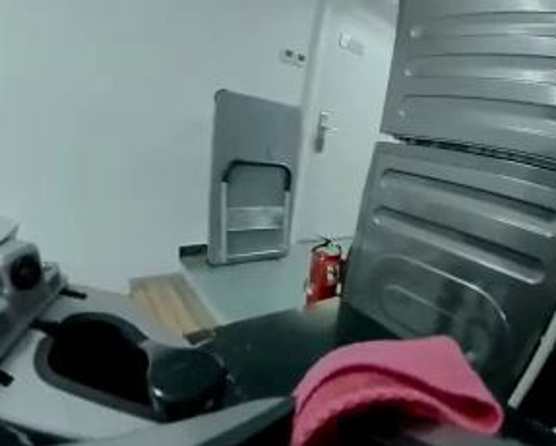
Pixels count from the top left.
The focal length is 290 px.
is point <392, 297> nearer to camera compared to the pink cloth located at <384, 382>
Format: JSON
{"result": false}
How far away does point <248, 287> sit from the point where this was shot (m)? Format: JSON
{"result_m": 1.712}
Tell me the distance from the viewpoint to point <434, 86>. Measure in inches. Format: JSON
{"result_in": 21.9}
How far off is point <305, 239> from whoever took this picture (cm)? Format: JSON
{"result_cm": 253.3}
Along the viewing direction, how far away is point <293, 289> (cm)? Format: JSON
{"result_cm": 174.0}
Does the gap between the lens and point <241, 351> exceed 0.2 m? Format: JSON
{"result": true}
